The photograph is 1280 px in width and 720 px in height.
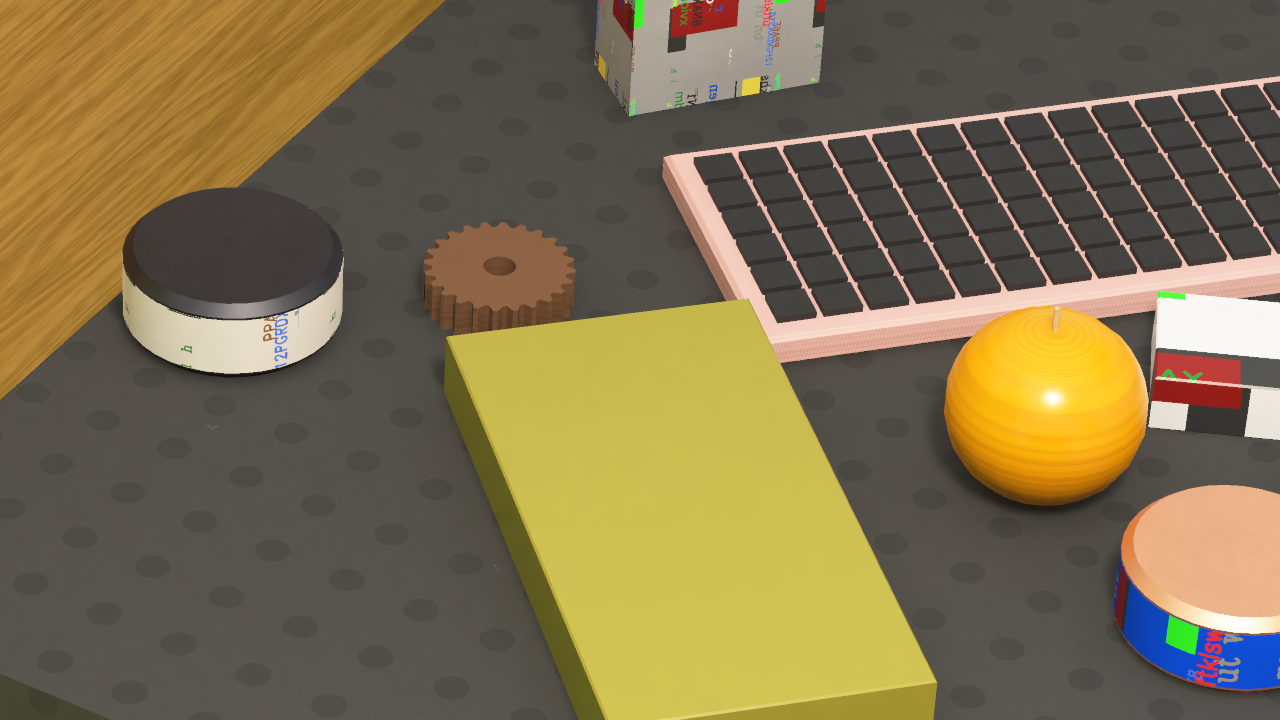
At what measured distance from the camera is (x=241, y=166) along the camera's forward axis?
9.165 ft

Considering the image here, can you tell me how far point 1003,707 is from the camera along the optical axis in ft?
6.591

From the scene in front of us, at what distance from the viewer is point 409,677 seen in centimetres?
200.6

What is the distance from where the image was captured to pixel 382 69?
231.7 cm

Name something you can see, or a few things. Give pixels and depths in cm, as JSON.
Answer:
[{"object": "can", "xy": [232, 282], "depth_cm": 213.3}]

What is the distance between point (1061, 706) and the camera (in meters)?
2.011

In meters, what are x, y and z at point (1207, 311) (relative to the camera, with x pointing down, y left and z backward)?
(-0.019, -0.220, -2.167)

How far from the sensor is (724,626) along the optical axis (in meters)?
1.994

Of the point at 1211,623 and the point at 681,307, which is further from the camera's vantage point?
the point at 681,307

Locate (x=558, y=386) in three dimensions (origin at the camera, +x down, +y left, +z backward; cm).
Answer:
(1.0, 3.1, -210.3)

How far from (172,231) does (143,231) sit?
1.1 cm

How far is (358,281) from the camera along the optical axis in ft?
7.208

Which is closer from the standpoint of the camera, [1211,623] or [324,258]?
[1211,623]

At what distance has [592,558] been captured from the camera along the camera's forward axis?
2021 mm

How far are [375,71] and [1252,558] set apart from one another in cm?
47.9

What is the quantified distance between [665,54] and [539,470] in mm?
283

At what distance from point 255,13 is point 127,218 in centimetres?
12.7

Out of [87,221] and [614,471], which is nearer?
[614,471]
